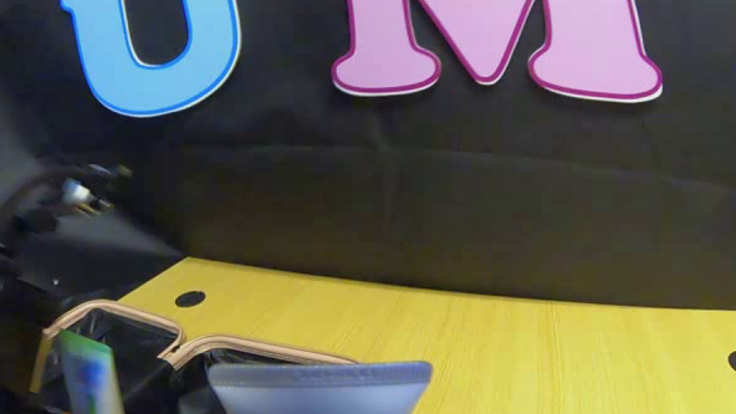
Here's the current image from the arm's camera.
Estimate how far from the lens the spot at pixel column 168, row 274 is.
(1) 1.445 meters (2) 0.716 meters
(2)
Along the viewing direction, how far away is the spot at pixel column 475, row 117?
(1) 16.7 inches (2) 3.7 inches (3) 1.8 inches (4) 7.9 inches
(1)
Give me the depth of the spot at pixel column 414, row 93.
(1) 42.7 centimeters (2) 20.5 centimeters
(1)
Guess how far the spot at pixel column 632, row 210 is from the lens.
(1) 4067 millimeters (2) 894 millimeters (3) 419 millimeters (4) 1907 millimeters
(3)
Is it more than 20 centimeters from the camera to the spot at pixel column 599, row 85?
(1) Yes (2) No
(1)
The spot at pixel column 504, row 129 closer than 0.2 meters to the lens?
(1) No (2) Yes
(1)
